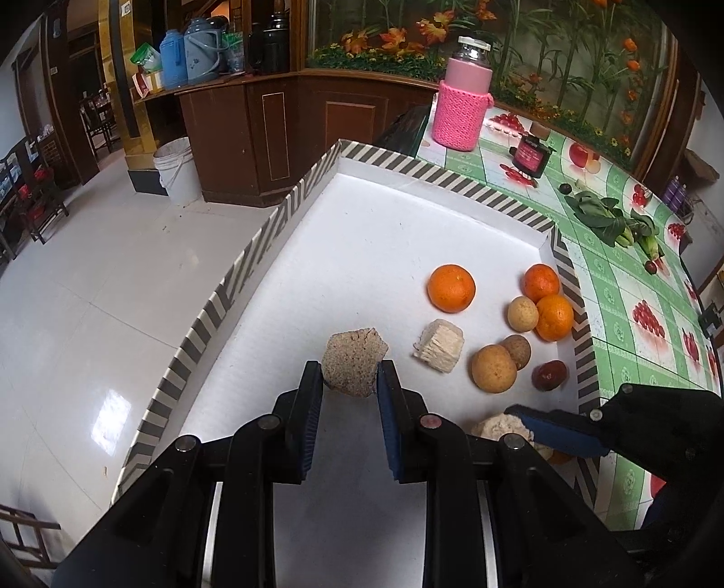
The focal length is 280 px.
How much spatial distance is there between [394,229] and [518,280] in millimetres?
112

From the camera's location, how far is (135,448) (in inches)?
2.83

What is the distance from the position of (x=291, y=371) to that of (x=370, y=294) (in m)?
0.068

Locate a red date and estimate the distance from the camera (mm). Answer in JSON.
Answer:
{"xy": [548, 374], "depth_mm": 138}

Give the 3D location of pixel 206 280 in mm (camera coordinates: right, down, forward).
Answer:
(-633, -71, 1133)

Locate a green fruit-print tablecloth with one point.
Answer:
(633,290)

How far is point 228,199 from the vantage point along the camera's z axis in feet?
4.710

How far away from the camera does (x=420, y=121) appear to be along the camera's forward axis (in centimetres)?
41.3

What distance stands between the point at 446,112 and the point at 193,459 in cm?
45.1

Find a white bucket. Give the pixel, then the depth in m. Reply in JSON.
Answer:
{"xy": [176, 170], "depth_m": 1.284}

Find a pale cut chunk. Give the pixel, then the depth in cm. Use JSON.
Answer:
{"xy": [439, 345], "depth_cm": 13.3}

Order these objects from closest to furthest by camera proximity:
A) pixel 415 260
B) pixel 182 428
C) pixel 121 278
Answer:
pixel 182 428, pixel 415 260, pixel 121 278

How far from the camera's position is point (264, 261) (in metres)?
0.160

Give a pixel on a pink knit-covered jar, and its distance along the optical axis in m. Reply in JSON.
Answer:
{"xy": [462, 109], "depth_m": 0.307}

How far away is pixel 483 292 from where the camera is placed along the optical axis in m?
0.186

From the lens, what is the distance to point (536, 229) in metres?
0.218

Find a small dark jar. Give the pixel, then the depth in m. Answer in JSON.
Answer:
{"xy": [530, 156], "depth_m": 0.330}

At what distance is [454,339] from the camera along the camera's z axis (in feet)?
0.438

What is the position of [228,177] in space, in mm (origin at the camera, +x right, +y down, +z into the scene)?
(-644, -641, 1308)

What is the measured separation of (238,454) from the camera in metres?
0.062

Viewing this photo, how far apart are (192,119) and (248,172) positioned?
438 mm

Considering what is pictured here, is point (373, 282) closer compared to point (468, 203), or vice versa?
point (373, 282)

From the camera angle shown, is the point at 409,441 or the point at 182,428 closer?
the point at 409,441
